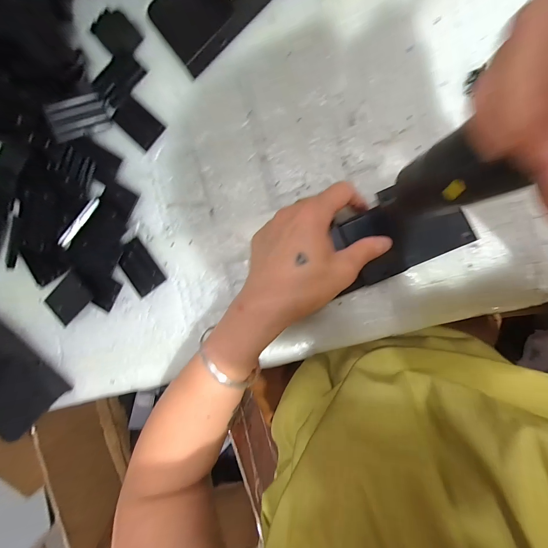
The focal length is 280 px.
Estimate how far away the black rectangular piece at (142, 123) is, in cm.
28.4
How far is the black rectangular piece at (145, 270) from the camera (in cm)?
28.4
